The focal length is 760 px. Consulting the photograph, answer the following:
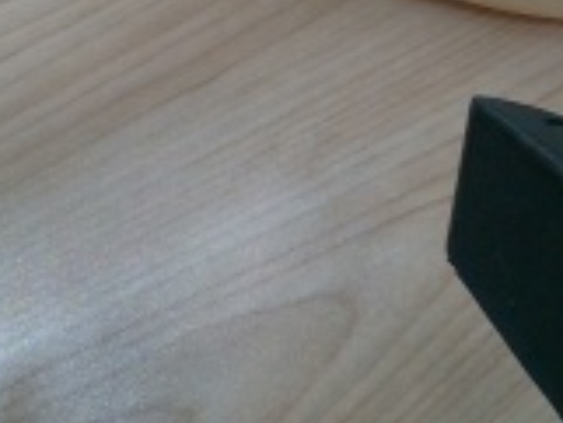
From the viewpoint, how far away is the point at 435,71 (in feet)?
0.58

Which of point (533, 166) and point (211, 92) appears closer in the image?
point (533, 166)

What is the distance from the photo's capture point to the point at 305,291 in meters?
0.14

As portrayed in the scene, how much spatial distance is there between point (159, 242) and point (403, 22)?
0.273ft

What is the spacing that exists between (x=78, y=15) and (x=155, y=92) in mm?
28

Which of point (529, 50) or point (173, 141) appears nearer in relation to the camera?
point (173, 141)

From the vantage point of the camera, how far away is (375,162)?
163 mm

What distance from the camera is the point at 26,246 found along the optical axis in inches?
5.47

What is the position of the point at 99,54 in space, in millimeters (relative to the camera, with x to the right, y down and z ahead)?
(-41, -35, 164)

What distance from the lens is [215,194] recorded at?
0.15m

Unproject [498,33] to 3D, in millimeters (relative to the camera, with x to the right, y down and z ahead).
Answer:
(50, -43, 187)

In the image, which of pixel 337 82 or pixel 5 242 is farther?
pixel 337 82

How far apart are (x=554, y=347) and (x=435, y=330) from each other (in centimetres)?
5.3

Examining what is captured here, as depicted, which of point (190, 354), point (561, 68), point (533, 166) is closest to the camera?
point (533, 166)

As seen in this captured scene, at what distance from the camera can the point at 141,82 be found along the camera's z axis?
0.16 m

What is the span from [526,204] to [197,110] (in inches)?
3.24

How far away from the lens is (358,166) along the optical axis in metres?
0.16

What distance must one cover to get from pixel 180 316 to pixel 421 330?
4.4 centimetres

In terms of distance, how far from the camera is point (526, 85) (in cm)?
18.1

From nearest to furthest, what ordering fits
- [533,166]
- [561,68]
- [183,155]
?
[533,166], [183,155], [561,68]

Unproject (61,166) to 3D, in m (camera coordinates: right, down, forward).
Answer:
(-0.045, -0.009, 0.149)

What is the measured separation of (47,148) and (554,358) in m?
0.10

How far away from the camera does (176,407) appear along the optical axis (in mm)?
130
